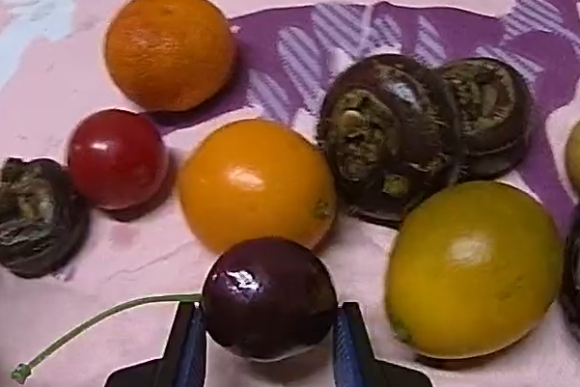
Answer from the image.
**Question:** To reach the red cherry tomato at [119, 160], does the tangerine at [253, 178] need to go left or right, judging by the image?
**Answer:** Left.

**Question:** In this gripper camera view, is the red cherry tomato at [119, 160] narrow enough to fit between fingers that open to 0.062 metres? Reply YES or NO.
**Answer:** YES.

